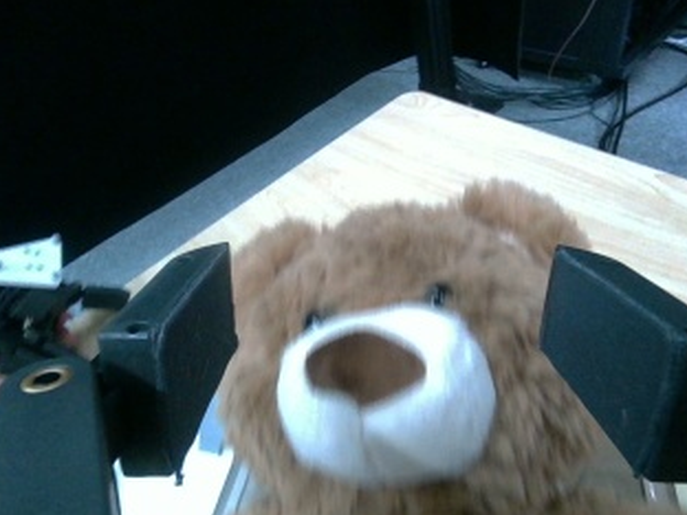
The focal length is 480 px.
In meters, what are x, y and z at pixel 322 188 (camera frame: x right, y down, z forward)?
(-0.023, -0.077, 0.534)

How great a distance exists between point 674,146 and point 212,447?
4.910 ft

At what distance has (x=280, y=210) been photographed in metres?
0.52

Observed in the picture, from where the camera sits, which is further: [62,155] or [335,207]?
[62,155]

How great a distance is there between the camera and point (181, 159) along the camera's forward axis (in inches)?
53.51

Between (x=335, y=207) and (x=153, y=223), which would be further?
(x=153, y=223)

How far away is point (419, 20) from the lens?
1.44 meters

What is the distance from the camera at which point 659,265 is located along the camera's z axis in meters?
0.38

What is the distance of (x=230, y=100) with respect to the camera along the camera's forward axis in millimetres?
1369

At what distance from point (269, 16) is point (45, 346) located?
121.6cm

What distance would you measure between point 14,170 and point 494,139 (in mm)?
1097

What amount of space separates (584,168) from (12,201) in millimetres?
1219

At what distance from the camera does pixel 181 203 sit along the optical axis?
4.803 ft

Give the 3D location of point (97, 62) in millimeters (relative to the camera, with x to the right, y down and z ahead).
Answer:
(-577, -459, 1112)

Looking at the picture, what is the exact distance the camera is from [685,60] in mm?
1598

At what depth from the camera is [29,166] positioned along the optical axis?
1.12m

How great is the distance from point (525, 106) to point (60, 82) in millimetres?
1365

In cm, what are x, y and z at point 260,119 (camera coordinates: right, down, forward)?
(-25.3, -42.2, 146.2)

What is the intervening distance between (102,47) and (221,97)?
329 mm

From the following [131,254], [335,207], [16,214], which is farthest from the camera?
[131,254]

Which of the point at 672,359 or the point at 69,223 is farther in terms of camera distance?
the point at 69,223

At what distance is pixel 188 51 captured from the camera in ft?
4.04

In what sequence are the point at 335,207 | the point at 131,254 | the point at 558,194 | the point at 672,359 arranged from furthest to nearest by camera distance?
1. the point at 131,254
2. the point at 335,207
3. the point at 558,194
4. the point at 672,359
